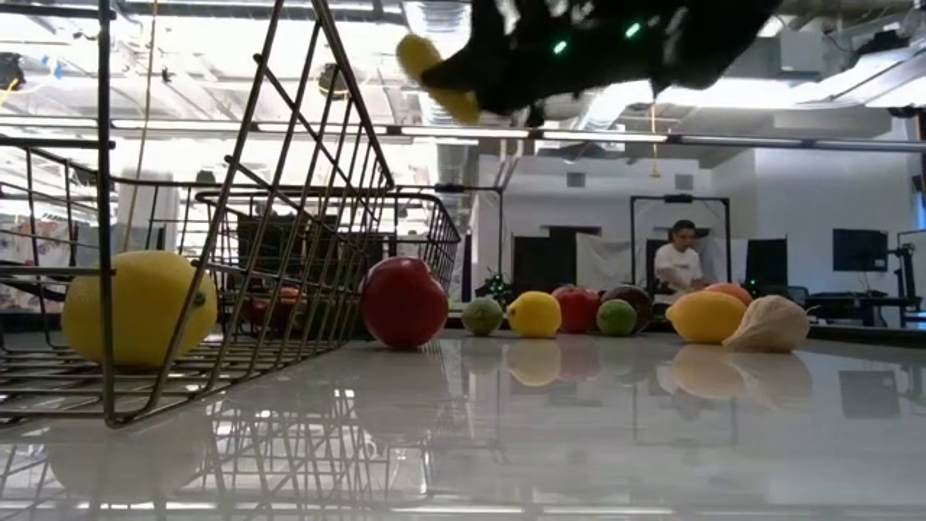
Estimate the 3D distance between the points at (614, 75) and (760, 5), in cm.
11.8
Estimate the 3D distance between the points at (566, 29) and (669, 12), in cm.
8.6
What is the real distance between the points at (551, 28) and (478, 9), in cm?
8.9
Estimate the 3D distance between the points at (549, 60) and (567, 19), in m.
0.037
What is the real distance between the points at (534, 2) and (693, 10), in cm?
12.8
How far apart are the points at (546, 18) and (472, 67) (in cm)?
9.7
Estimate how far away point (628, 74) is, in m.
0.400
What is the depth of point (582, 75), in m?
0.407
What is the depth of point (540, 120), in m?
0.503
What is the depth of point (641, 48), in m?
0.382
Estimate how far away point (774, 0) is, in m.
0.381
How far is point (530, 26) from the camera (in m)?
0.412
